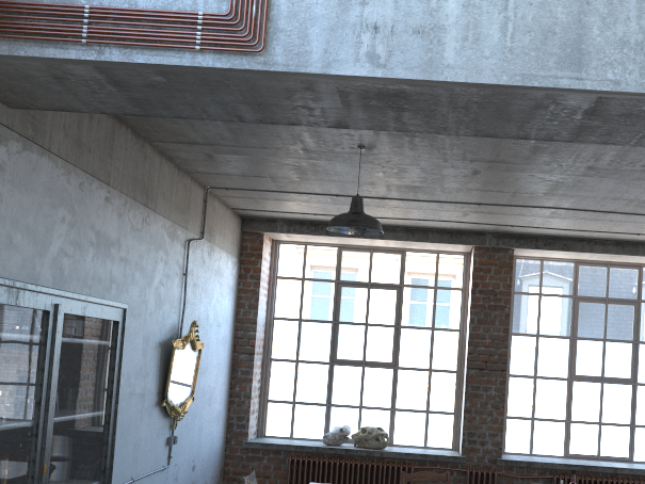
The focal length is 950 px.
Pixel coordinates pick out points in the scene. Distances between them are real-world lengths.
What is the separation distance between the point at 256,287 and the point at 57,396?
764 centimetres

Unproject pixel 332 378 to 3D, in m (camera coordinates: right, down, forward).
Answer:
(0.14, 1.99, 13.67)

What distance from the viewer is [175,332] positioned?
10143mm

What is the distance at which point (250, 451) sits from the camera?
42.3 feet

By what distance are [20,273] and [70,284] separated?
0.86m

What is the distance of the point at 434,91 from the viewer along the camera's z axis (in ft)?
16.1

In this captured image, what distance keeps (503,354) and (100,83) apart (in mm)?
8534

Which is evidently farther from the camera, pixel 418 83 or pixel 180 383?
pixel 180 383

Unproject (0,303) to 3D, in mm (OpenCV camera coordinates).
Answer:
(-1562, 304, 4764)

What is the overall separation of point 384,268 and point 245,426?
3.03 meters

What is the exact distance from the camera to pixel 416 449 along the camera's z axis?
43.2ft

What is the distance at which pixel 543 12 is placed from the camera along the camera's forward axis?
15.5 feet

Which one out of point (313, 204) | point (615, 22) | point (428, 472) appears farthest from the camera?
point (313, 204)

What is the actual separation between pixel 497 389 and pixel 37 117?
313 inches

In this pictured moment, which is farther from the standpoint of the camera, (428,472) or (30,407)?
(428,472)

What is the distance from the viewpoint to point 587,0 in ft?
15.4

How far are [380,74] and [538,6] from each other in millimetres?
863

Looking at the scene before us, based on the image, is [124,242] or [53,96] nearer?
[53,96]

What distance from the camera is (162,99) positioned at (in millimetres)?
5584

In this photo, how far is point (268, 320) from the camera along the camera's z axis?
45.2 ft

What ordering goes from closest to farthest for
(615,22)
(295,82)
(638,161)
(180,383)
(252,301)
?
(615,22)
(295,82)
(638,161)
(180,383)
(252,301)

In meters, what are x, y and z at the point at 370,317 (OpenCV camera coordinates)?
(0.70, 1.10, 13.74)

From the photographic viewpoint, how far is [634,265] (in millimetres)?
13377
